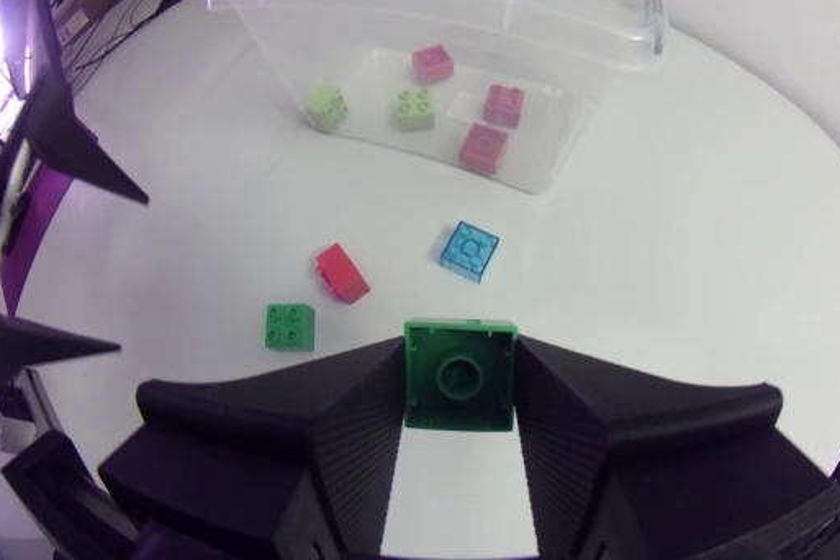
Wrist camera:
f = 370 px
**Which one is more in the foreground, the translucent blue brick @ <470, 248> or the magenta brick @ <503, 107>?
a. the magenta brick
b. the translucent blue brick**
a

